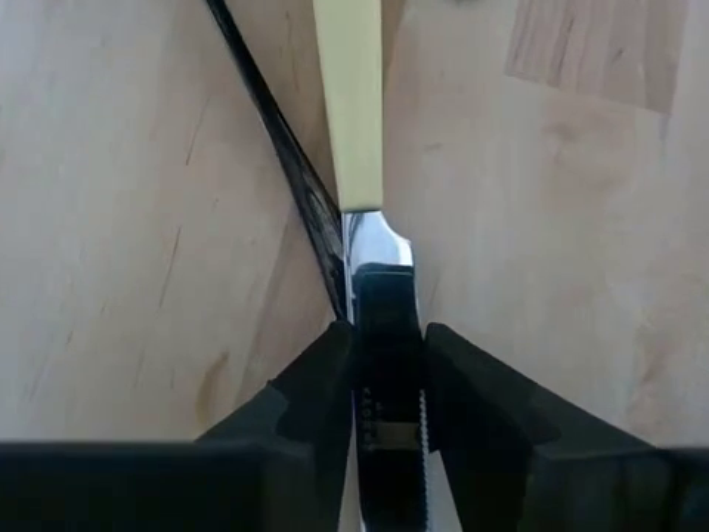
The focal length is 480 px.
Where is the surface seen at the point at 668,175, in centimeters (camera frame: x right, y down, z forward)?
(7.1, -2.1, 10.9)

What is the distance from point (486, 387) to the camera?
0.07m

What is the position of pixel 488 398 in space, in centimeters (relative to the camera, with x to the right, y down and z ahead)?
(2.0, 2.0, 7.2)

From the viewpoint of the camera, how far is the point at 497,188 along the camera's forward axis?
106mm

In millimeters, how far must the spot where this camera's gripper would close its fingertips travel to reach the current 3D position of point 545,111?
64

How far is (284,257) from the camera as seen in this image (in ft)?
0.34

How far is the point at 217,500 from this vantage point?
34 mm

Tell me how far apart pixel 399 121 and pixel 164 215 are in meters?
0.06

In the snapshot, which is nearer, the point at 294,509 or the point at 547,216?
the point at 294,509

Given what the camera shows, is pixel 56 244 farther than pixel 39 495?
Yes

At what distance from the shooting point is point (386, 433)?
0.10 m

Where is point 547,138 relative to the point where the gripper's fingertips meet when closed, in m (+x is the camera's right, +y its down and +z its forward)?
(0.035, -0.047, 0.000)

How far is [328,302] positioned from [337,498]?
3.8 cm

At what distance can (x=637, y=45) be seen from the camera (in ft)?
0.37

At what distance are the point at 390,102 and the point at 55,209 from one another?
0.08m

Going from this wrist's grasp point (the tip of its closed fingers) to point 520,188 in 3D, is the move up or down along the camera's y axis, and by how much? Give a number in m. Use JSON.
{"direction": "up", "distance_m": 0.035}

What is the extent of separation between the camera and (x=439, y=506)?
0.10m

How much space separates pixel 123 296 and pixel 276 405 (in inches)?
2.17

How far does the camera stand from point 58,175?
10.8 cm

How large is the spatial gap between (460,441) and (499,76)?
0.263 feet

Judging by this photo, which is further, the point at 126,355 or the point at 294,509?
the point at 126,355

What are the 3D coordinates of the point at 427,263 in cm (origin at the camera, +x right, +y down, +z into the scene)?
(1.5, 0.0, 10.2)

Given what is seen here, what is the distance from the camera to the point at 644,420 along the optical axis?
102 mm

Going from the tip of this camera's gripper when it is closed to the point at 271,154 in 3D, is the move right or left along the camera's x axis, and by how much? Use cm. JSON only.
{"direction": "left", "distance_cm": 2.7}

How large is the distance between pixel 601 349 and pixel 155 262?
9.8cm
